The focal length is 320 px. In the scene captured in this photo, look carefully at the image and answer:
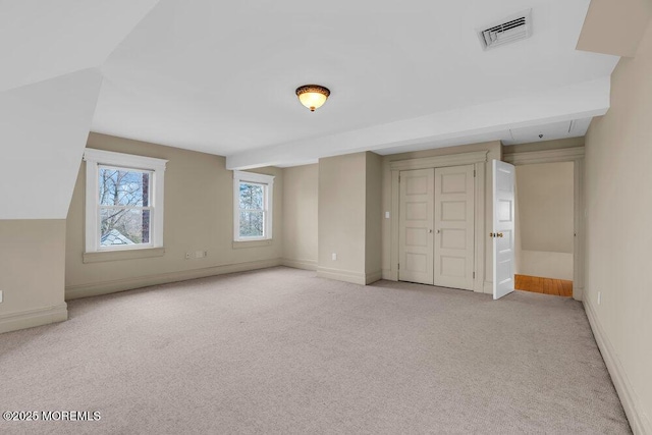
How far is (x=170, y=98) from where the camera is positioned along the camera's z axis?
3240 millimetres

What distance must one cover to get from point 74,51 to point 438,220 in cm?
488

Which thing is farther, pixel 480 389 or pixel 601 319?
pixel 601 319

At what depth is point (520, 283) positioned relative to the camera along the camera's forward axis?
5.71 meters

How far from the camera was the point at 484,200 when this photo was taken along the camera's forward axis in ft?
15.9

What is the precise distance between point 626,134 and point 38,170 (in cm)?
479

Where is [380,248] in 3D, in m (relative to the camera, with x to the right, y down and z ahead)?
(0.99, 0.55, 5.78)

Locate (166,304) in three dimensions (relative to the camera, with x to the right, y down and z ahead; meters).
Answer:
(-2.07, 1.12, 4.15)

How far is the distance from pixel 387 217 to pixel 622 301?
3.77 meters

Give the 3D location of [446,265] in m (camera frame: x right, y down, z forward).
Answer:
(1.96, 0.78, 5.19)

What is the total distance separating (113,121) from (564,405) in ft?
17.1

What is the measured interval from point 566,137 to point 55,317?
676cm

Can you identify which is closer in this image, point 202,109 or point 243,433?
point 243,433

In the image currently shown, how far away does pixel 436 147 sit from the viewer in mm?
5191

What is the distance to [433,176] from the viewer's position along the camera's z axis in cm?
532

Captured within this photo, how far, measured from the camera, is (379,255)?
575cm

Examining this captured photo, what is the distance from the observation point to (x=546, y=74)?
2.73m

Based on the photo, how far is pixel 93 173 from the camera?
4.54 m

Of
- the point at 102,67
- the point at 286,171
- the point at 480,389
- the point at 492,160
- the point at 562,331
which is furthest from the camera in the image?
the point at 286,171

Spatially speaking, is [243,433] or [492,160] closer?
[243,433]

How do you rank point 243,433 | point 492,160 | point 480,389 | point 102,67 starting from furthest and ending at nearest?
point 492,160 > point 102,67 > point 480,389 > point 243,433

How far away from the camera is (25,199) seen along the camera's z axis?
3096mm

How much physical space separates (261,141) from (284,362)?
3.55 metres
